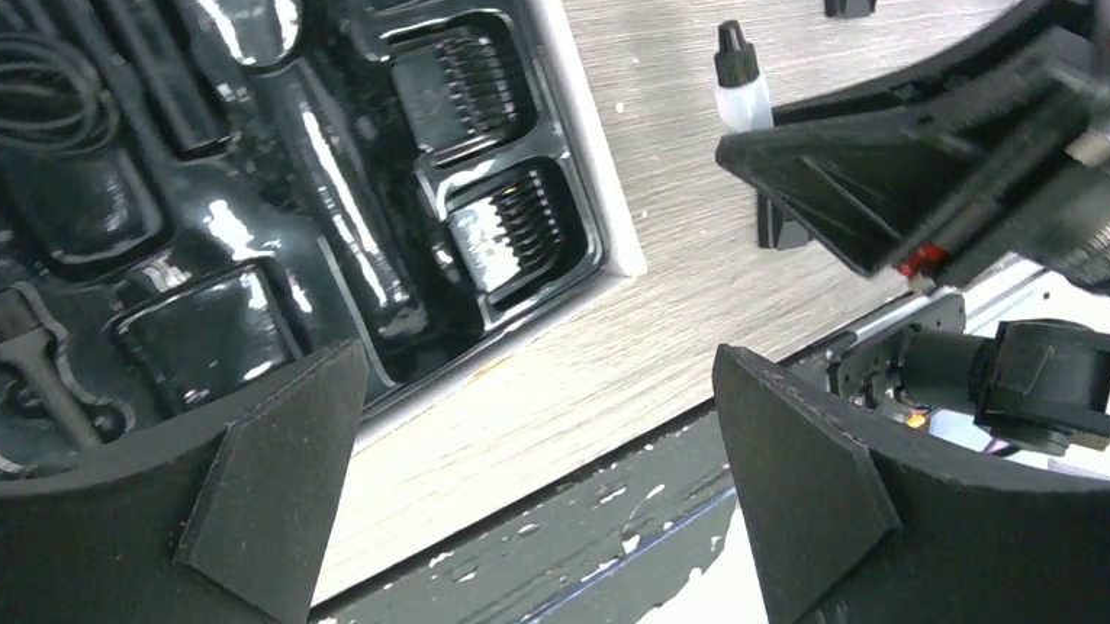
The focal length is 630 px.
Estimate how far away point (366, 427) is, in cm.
22.7
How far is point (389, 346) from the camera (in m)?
0.242
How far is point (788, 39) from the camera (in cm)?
42.4
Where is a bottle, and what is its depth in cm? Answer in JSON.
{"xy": [742, 93], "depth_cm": 25.0}
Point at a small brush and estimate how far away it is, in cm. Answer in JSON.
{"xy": [16, 334], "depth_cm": 17.3}
